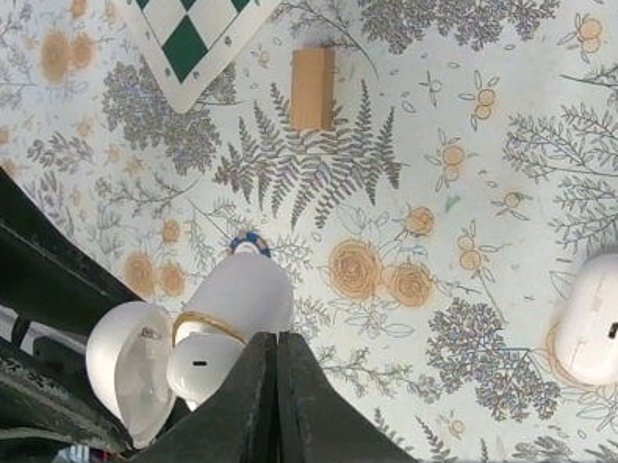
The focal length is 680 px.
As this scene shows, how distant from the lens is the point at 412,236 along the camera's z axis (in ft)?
1.367

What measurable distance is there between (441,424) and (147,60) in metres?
0.355

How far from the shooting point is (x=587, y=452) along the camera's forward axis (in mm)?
363

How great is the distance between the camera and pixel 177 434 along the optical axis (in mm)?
89

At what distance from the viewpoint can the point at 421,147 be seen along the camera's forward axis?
16.09 inches

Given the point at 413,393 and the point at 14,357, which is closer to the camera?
the point at 14,357

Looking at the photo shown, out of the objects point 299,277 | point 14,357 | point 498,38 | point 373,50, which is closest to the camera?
point 14,357

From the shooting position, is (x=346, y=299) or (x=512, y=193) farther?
(x=346, y=299)

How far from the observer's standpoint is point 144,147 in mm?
553

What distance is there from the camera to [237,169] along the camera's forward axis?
1.627ft

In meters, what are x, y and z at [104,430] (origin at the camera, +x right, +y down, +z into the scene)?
(-0.050, 0.048, 0.159)

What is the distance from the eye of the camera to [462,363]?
1.322 feet

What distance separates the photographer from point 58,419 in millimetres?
163

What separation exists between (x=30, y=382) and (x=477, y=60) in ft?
1.007

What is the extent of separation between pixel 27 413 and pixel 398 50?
31.4 cm

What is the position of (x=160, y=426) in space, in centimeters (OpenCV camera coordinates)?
(-3.9, 5.1, 17.4)

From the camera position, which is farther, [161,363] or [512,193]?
[512,193]

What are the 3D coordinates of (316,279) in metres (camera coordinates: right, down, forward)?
(0.005, 0.033, 0.461)

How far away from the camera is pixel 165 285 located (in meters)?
0.553

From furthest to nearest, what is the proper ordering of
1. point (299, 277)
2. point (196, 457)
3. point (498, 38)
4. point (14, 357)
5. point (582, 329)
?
1. point (299, 277)
2. point (498, 38)
3. point (582, 329)
4. point (14, 357)
5. point (196, 457)

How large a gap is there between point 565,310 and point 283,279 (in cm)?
24.4

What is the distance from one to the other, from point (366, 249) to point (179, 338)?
0.288m

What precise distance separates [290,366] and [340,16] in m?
0.354
